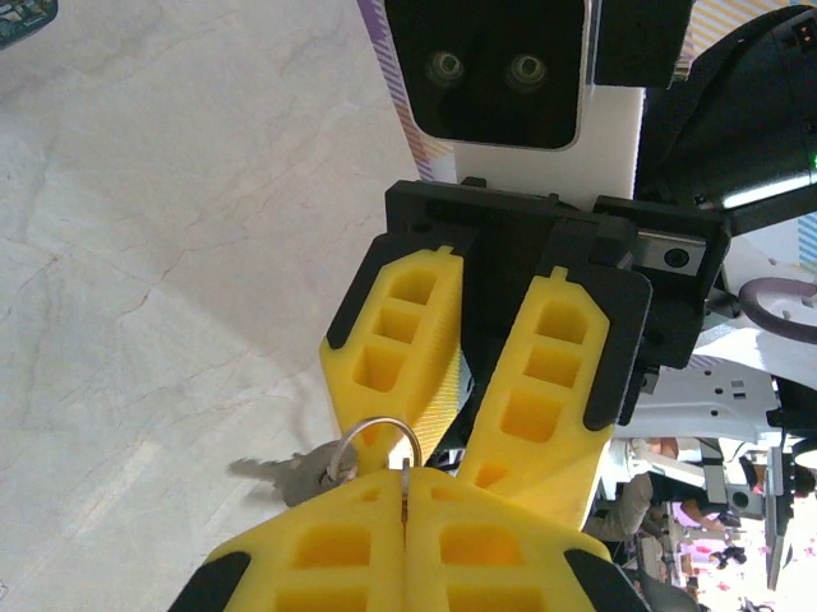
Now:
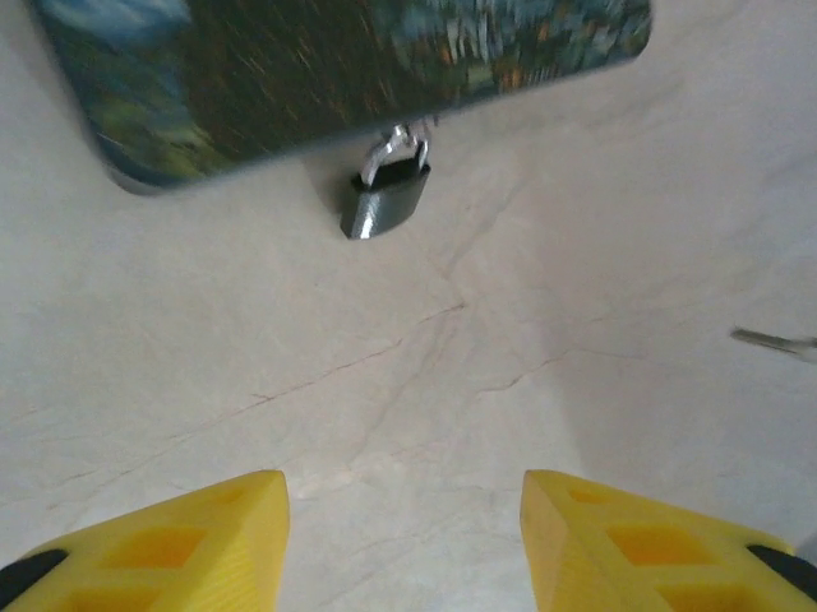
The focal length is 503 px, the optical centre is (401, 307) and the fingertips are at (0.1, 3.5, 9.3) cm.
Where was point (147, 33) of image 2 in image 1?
out of view
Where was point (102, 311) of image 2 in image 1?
out of view
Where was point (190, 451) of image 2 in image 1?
out of view
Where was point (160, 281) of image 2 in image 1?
out of view
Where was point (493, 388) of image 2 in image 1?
[128, 310]
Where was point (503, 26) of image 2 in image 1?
out of view
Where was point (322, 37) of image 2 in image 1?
out of view
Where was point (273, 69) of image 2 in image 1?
out of view
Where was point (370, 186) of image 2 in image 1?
out of view
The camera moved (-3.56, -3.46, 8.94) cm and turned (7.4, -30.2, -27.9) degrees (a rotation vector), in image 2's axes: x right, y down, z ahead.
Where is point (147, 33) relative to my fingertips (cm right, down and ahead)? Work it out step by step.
Same point in image 1: out of view, so can't triangulate
Depth by eye: about 9.5 cm
Right of the camera = (x - centre x) * depth / focal length = (147 - 401) * 9.5 / 503 = -4.8 cm
Down from the camera = (y - centre y) * depth / focal length = (33 - 307) * 9.5 / 503 = -5.2 cm
Offset = (right, down, depth) - fingertips = (-4.8, -5.2, 9.5) - (0.1, 3.5, 9.3) = (-4.9, -8.7, 0.2) cm
Would closing now pinch that exact spot? no
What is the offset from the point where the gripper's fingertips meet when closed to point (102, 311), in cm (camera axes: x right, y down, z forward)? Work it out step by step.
Same point in image 1: out of view, so can't triangulate
Depth by eye: about 16.3 cm
Right of the camera = (x - centre x) * depth / focal length = (102 - 401) * 16.3 / 503 = -9.7 cm
Down from the camera = (y - centre y) * depth / focal length = (311 - 307) * 16.3 / 503 = 0.1 cm
Offset = (right, down, depth) - fingertips = (-9.7, 0.1, 16.3) - (0.1, 3.5, 9.3) = (-9.8, -3.4, 7.0) cm
Would closing now pinch that exact spot? no
